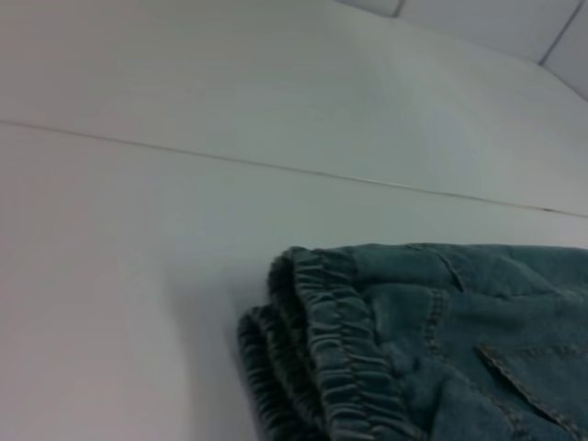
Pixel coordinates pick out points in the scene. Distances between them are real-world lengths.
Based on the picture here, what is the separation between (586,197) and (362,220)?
1.297ft

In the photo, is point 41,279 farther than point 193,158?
No

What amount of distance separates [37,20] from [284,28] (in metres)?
0.36

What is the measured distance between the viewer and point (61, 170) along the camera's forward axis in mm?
367

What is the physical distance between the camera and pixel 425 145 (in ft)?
2.11

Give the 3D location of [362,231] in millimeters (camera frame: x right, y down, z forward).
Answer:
(60, 6, 447)

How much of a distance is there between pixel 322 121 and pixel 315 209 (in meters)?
0.17

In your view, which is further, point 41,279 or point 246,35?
point 246,35

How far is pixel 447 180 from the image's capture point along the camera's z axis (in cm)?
58.8

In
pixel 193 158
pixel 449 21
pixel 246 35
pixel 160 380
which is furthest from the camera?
pixel 449 21

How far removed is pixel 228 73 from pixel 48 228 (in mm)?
322

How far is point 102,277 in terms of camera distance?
309 mm

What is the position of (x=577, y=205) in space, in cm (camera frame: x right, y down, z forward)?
(34.3, -2.1, 67.0)

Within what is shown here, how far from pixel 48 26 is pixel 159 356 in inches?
14.94

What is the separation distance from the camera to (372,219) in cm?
46.8

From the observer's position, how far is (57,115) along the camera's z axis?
0.42 meters

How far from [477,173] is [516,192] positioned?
0.158 ft

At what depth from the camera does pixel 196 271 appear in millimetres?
340

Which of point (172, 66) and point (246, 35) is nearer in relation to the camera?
point (172, 66)

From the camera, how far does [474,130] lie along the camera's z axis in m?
0.75

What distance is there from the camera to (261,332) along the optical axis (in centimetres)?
29.5

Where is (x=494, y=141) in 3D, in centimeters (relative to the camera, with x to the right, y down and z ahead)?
(27.2, -10.7, 74.2)

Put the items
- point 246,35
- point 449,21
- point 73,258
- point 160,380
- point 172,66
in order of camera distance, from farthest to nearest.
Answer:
point 449,21
point 246,35
point 172,66
point 73,258
point 160,380
